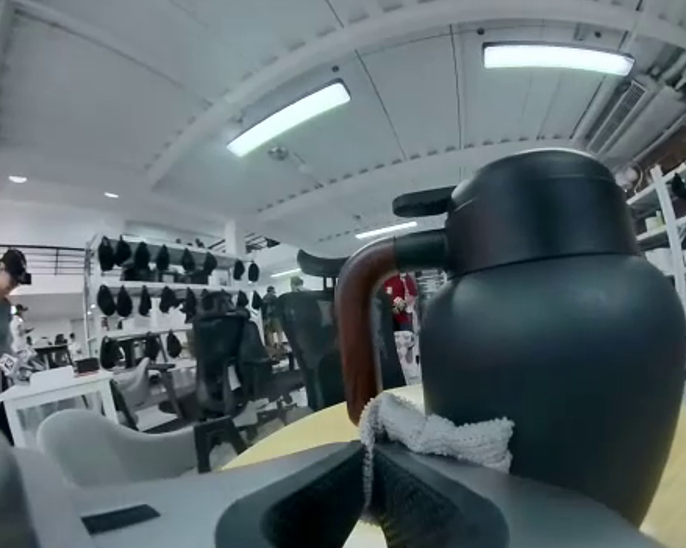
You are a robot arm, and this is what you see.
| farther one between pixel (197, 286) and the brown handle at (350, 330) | Pixel (197, 286). |
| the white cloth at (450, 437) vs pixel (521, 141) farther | Pixel (521, 141). |
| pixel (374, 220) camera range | 4.88 m. |
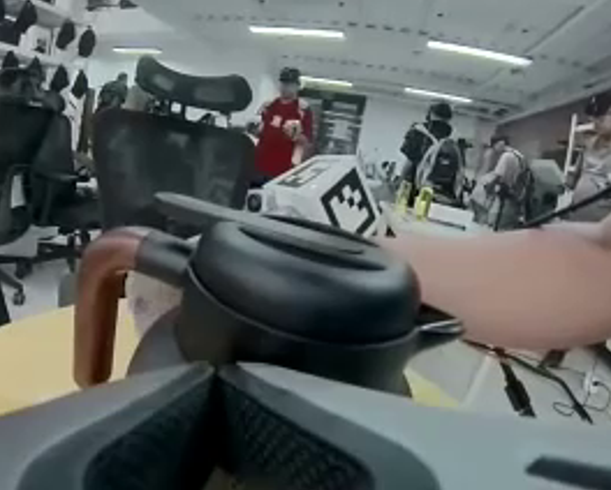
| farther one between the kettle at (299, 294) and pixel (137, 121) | Pixel (137, 121). |
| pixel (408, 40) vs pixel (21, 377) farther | Pixel (408, 40). |
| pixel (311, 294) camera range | 0.11 m. |
